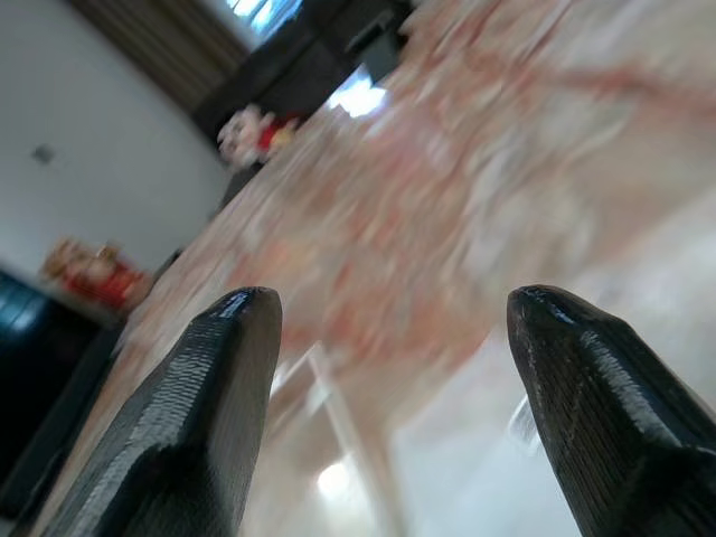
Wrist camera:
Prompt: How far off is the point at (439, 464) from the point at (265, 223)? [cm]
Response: The distance is about 51.0 cm.

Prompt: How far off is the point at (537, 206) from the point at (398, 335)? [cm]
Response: The distance is about 10.9 cm.

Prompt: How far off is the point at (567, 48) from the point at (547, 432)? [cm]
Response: The distance is about 34.8 cm.

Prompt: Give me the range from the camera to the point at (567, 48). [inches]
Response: Roughly 13.5 in.

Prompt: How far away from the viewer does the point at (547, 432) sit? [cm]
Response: Its depth is about 8.6 cm.

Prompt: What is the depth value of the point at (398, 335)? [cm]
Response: Around 27.3 cm.

